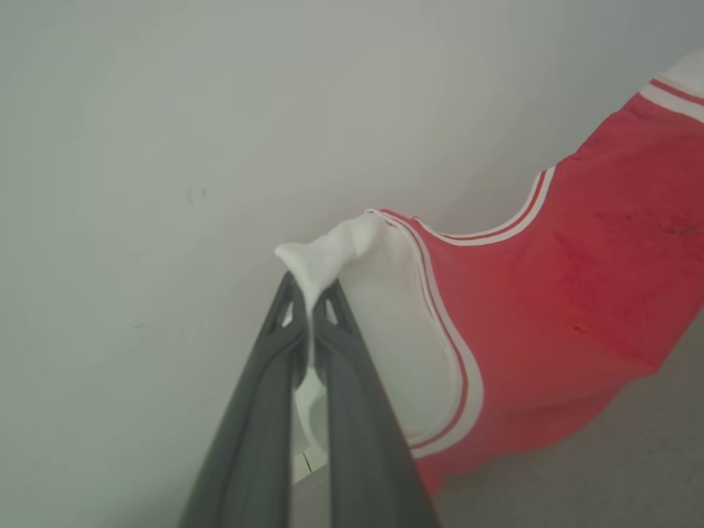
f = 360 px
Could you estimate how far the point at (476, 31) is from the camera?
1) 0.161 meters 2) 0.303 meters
2
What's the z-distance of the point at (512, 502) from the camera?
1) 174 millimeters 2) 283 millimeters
2
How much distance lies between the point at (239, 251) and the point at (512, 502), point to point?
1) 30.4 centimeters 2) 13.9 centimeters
1
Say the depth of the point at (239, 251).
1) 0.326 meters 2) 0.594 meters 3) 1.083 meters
1
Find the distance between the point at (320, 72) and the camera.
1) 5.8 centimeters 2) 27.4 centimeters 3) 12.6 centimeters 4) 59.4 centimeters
2
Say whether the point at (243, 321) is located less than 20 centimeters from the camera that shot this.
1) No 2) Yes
1
